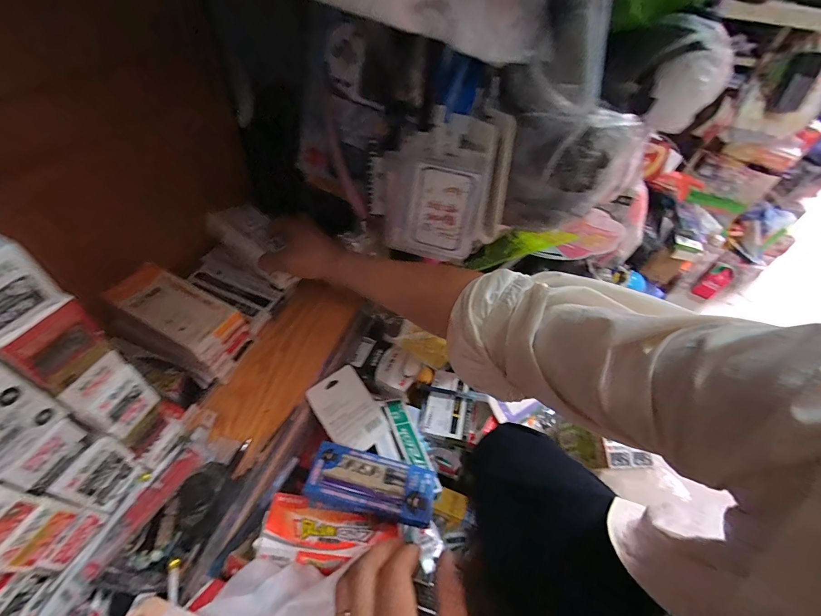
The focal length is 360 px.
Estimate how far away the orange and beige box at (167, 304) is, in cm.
44.1
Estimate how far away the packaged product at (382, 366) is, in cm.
57.2
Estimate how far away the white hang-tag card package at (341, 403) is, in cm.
50.6
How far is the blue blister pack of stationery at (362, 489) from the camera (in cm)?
44.3
